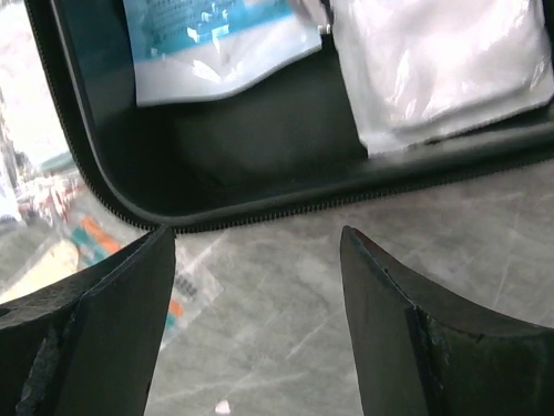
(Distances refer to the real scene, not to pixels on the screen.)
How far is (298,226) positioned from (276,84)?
78 millimetres

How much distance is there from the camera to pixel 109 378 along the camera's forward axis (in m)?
0.09

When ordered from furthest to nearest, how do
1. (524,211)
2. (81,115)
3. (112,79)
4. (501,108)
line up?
(524,211) > (501,108) > (112,79) > (81,115)

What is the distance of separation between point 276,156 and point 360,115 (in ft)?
0.16

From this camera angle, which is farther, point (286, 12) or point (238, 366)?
point (238, 366)

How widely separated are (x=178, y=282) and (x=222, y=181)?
0.07 metres

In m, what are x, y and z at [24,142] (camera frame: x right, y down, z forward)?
(-0.148, -0.038, 0.251)

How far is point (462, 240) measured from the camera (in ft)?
0.78

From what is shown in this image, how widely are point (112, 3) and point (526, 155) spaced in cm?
19.5

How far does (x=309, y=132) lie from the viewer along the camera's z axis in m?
0.23

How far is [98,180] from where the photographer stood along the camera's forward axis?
163 millimetres

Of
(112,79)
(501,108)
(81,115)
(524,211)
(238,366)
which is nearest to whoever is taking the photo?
(81,115)

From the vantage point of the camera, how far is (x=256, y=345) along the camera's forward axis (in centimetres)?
25.7

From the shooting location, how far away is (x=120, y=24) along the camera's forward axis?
0.21m

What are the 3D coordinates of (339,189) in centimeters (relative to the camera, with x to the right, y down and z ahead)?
(2.2, -0.7, 15.5)

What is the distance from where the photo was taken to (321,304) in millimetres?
250

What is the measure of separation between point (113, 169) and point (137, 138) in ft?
0.12

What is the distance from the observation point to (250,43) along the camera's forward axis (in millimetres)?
200

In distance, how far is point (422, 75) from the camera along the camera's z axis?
0.637ft

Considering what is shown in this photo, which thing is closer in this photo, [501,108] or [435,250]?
[501,108]

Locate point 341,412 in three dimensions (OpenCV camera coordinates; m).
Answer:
(0.038, 0.118, 0.259)

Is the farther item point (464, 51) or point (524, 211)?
point (524, 211)

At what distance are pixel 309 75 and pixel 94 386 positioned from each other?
0.18m
